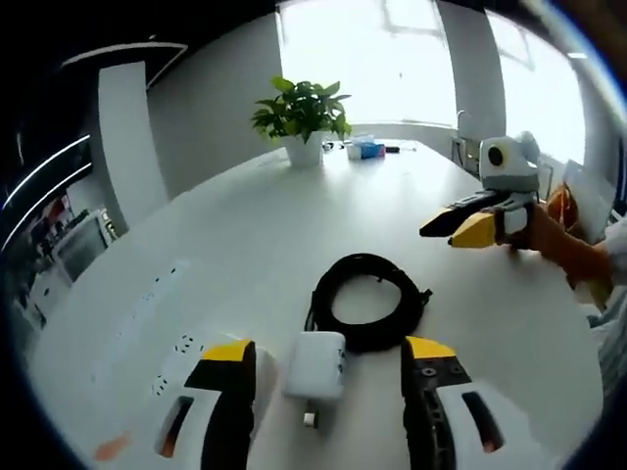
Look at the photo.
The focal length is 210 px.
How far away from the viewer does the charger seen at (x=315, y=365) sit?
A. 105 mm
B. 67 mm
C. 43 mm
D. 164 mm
A
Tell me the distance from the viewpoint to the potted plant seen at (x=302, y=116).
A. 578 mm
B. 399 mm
A
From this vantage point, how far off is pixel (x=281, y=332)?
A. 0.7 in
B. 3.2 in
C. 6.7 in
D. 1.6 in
C
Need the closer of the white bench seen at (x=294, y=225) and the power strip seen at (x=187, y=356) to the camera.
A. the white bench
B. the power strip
B
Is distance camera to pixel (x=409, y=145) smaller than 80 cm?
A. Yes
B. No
B
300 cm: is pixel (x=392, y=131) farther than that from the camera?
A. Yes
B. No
B
